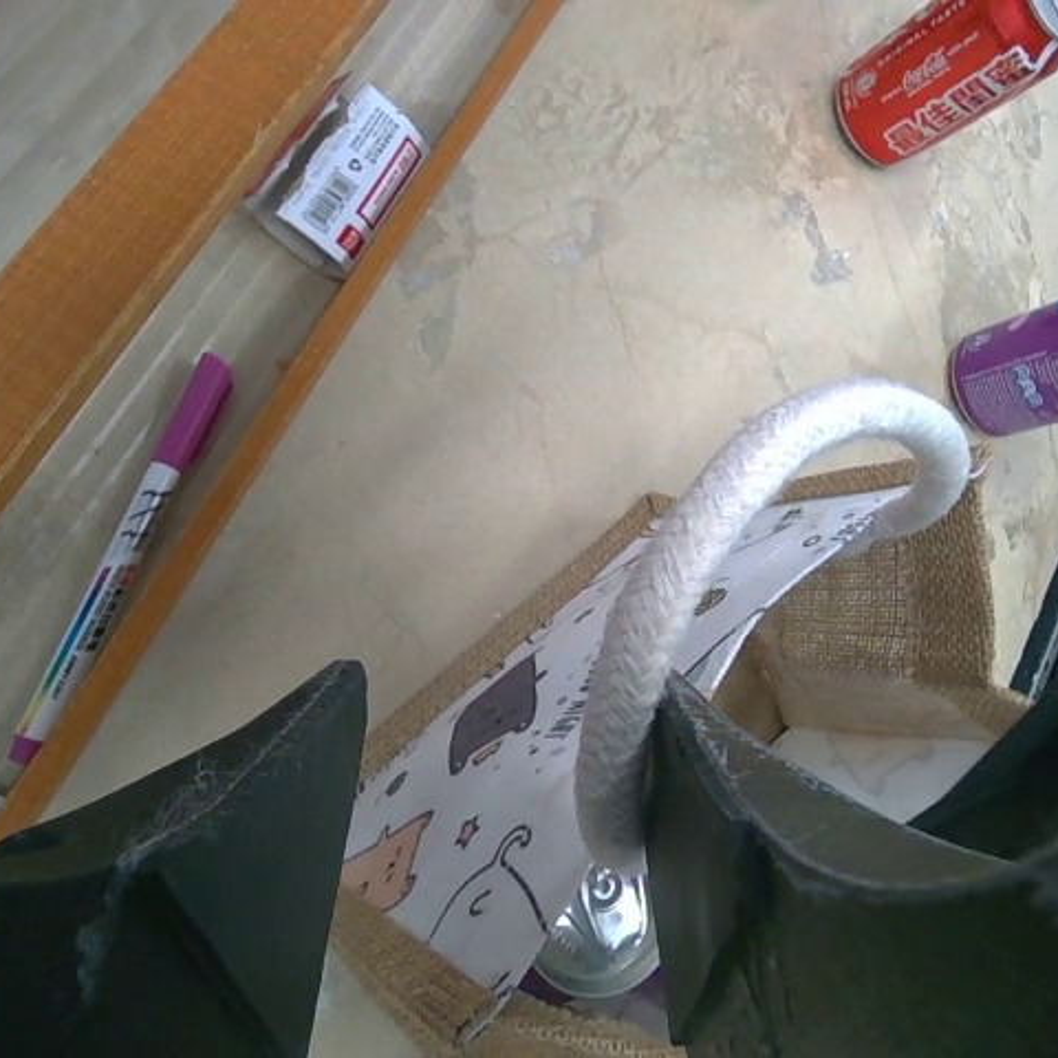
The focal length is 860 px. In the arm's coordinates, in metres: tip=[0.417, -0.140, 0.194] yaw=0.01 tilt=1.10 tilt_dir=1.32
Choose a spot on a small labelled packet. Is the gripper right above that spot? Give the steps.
Small labelled packet: at (327, 192)
Where the gripper would land: (499, 680)
Error right in the picture ≈ -0.004 m
Error up in the picture ≈ 0.182 m
Picture right, in the arm's axes = (cos(yaw), sin(yaw)) = (cos(0.01), sin(0.01)) = (1.000, 0.010)
Picture up, in the arm's axes = (-sin(yaw), cos(yaw)) = (-0.010, 1.000)
Move = error right · picture right + error up · picture up = -0.004 · (1.000, 0.010) + 0.182 · (-0.010, 1.000) = (-0.006, 0.182) m
Target = tip + move = (0.417, -0.140) + (-0.006, 0.182) = (0.411, 0.042) m
Distance to move = √((-0.006)² + 0.182²) = 0.182 m
Lined up (within 0.02 m)? 0.182 ≥ 0.02, so no
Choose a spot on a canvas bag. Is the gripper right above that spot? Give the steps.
Canvas bag: at (792, 666)
Where the gripper would land: (499, 680)
Error right in the picture ≈ 0.174 m
Error up in the picture ≈ 0.012 m
Picture right, in the arm's axes = (cos(yaw), sin(yaw)) = (cos(0.01), sin(0.01)) = (1.000, 0.010)
Picture up, in the arm's axes = (-sin(yaw), cos(yaw)) = (-0.010, 1.000)
Move = error right · picture right + error up · picture up = 0.174 · (1.000, 0.010) + 0.012 · (-0.010, 1.000) = (0.174, 0.014) m
Target = tip + move = (0.417, -0.140) + (0.174, 0.014) = (0.591, -0.126) m
Distance to move = √(0.174² + 0.014²) = 0.175 m
Lined up (within 0.02 m)? 0.175 ≥ 0.02, so no
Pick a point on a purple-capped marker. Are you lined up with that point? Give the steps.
Purple-capped marker: at (210, 386)
Where the gripper would land: (499, 680)
Error right in the picture ≈ -0.037 m
Error up in the picture ≈ 0.103 m
Picture right, in the arm's axes = (cos(yaw), sin(yaw)) = (cos(0.01), sin(0.01)) = (1.000, 0.010)
Picture up, in the arm's axes = (-sin(yaw), cos(yaw)) = (-0.010, 1.000)
Move = error right · picture right + error up · picture up = -0.037 · (1.000, 0.010) + 0.103 · (-0.010, 1.000) = (-0.038, 0.103) m
Target = tip + move = (0.417, -0.140) + (-0.038, 0.103) = (0.379, -0.037) m
Distance to move = √((-0.038)² + 0.103²) = 0.110 m
Lined up (within 0.02 m)? 0.110 ≥ 0.02, so no
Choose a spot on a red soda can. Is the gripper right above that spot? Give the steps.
Red soda can: at (964, 56)
Where the gripper would land: (499, 680)
Error right in the picture ≈ 0.292 m
Error up in the picture ≈ 0.316 m
Picture right, in the arm's axes = (cos(yaw), sin(yaw)) = (cos(0.01), sin(0.01)) = (1.000, 0.010)
Picture up, in the arm's axes = (-sin(yaw), cos(yaw)) = (-0.010, 1.000)
Move = error right · picture right + error up · picture up = 0.292 · (1.000, 0.010) + 0.316 · (-0.010, 1.000) = (0.289, 0.319) m
Target = tip + move = (0.417, -0.140) + (0.289, 0.319) = (0.706, 0.179) m
Distance to move = √(0.289² + 0.319²) = 0.430 m
Lined up (within 0.02 m)? 0.430 ≥ 0.02, so no
